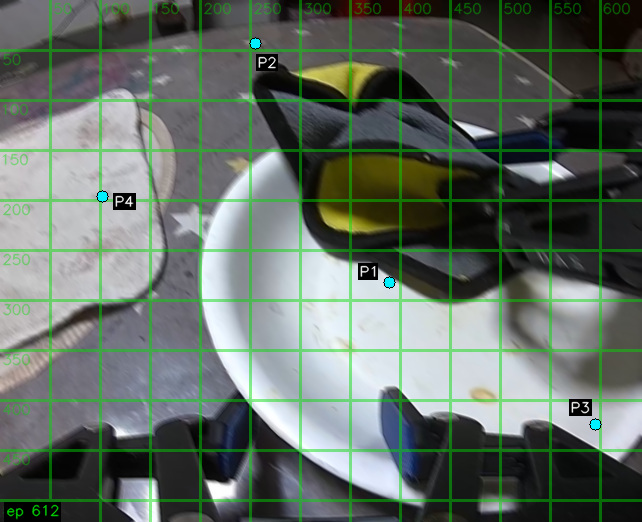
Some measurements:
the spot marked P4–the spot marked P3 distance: 317 millimetres
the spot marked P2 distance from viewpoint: 460 millimetres
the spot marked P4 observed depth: 274 millimetres
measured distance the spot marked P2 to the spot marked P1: 377 millimetres
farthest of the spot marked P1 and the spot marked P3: The spot marked P1
